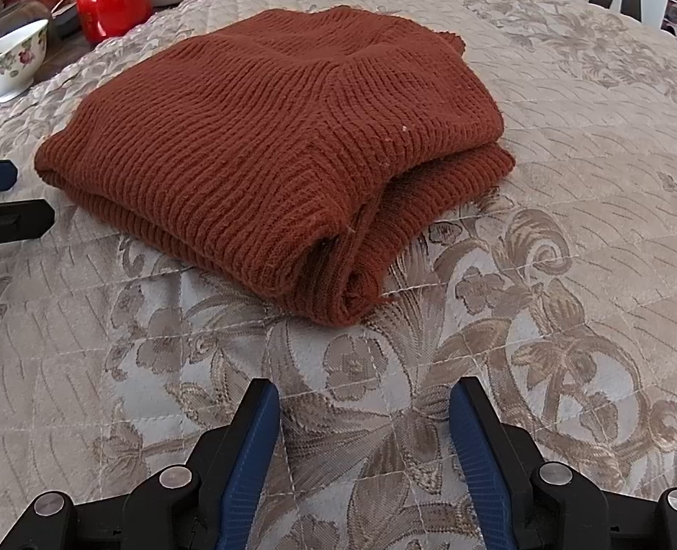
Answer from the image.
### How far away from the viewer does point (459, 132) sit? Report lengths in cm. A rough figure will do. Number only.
14

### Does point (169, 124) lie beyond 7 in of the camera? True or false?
false

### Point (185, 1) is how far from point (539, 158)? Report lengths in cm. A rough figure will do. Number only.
40

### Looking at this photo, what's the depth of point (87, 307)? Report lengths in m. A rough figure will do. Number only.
0.13

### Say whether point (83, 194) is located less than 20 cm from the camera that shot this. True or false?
true

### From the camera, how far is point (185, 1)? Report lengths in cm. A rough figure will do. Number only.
38

